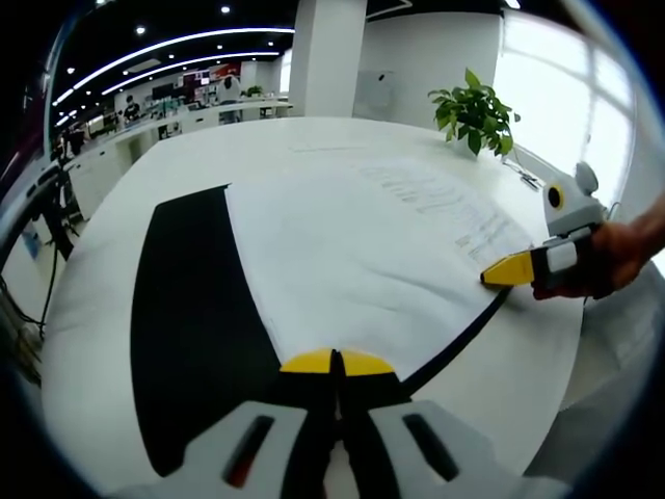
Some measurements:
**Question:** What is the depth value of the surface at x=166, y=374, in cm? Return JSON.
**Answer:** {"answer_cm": 9.0}

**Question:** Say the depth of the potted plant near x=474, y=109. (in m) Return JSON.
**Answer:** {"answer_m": 0.592}

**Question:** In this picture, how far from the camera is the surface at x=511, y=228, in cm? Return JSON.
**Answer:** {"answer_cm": 25.4}

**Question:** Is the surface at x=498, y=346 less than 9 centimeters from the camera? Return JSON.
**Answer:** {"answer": false}

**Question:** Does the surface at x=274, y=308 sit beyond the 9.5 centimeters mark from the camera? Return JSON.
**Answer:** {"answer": true}

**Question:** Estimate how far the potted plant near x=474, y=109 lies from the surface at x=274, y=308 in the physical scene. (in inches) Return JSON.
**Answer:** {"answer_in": 36.9}

